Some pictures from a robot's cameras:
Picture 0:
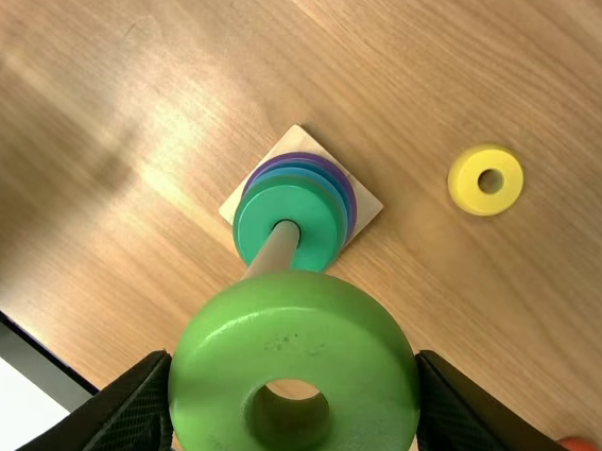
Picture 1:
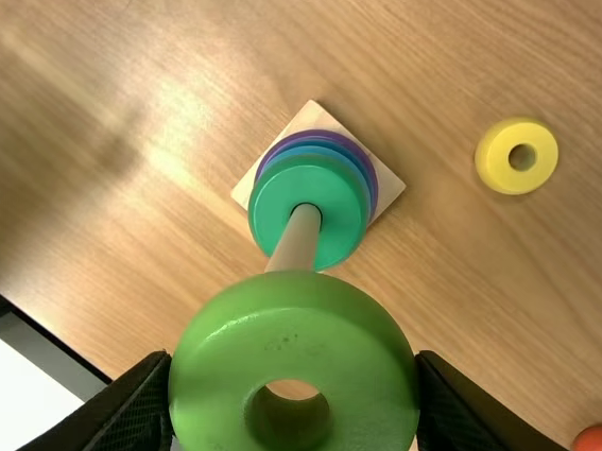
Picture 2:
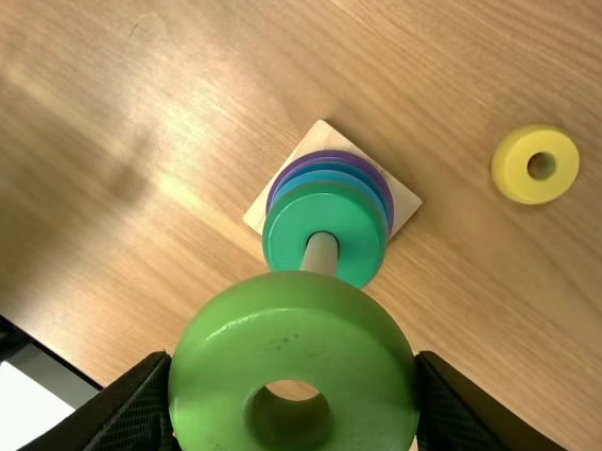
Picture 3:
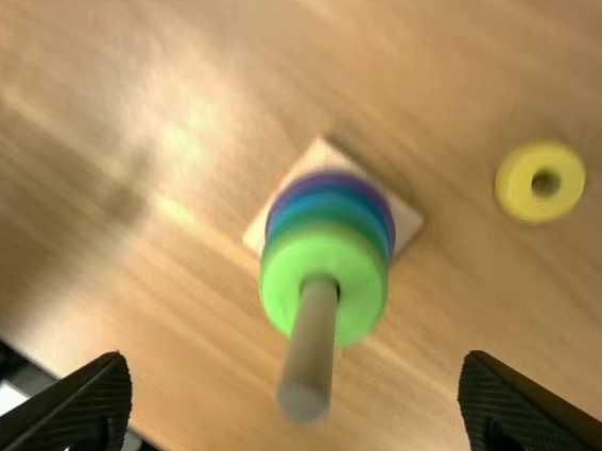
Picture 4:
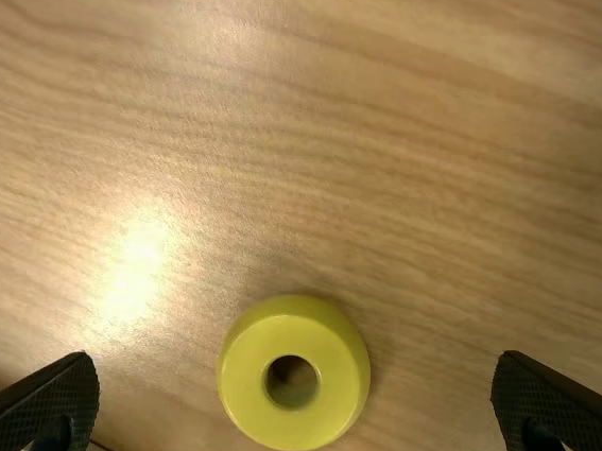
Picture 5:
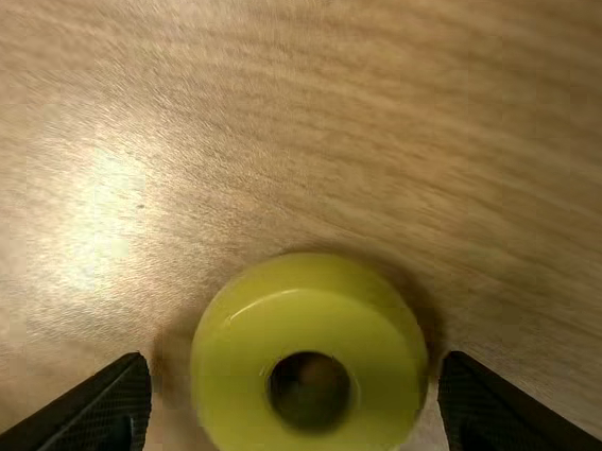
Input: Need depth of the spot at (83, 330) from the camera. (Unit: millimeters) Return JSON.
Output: {"result_mm": 98}
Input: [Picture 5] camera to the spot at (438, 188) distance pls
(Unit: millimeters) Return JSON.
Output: {"result_mm": 90}
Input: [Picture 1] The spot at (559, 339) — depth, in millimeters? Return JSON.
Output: {"result_mm": 305}
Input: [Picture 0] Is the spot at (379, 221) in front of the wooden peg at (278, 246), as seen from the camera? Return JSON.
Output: {"result": false}
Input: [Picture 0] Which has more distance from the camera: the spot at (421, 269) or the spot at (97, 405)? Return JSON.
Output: {"result": "spot at (421, 269)"}
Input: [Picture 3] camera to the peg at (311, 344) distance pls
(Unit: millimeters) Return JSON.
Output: {"result_mm": 121}
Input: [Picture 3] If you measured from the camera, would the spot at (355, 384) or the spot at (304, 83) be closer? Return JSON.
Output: {"result": "spot at (304, 83)"}
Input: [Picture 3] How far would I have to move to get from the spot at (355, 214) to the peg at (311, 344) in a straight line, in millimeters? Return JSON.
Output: {"result_mm": 82}
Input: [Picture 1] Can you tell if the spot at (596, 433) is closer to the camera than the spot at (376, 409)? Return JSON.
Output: {"result": false}
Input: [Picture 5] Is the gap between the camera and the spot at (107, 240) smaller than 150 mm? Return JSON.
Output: {"result": true}
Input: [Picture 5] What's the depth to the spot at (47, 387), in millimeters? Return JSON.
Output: {"result_mm": 101}
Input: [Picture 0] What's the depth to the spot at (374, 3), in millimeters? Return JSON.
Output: {"result_mm": 276}
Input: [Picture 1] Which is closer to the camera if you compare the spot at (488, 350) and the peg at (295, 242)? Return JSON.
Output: {"result": "peg at (295, 242)"}
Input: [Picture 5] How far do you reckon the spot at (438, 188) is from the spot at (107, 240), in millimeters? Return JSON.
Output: {"result_mm": 75}
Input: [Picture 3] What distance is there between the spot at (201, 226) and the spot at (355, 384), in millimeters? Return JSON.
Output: {"result_mm": 163}
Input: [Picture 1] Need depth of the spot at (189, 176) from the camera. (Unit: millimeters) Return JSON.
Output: {"result_mm": 297}
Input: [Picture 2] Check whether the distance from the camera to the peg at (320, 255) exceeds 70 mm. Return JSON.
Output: {"result": true}
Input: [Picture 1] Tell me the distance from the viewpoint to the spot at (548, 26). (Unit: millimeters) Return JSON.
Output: {"result_mm": 254}
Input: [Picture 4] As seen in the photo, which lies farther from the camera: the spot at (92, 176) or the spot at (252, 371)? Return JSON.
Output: {"result": "spot at (92, 176)"}
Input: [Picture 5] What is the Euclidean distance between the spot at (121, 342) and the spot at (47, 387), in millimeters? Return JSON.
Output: {"result_mm": 24}
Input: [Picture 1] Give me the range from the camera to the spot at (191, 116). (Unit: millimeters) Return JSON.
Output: {"result_mm": 286}
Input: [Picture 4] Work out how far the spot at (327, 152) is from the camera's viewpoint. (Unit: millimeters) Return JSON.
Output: {"result_mm": 139}
